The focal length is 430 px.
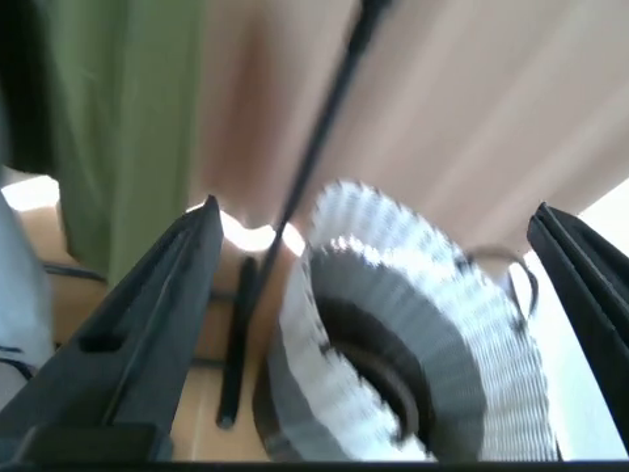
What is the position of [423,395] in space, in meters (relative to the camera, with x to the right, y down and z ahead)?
(0.224, 0.326, 0.856)

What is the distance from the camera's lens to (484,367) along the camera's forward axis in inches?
28.67

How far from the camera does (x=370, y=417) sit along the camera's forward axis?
0.492 meters

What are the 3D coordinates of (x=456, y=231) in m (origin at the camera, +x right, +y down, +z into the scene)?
(0.401, -0.013, 1.175)

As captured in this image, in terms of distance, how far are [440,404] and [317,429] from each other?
1.115 feet

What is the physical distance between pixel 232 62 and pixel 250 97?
0.268 ft

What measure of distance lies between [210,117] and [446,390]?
707 millimetres

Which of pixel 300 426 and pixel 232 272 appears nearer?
pixel 300 426

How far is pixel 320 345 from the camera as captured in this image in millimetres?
522

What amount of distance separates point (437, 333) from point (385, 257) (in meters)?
0.181

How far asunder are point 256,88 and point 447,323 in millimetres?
568

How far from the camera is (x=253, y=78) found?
772 millimetres

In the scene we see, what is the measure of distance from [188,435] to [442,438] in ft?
1.598

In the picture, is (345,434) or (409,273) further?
(409,273)

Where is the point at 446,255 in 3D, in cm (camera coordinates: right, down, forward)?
(23.6, 3.4, 74.9)

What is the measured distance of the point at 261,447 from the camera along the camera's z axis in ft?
2.803

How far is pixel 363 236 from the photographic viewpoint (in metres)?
0.810

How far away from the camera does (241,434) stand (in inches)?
33.71

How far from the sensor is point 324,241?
31.28 inches

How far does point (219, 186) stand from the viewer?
1.050 m
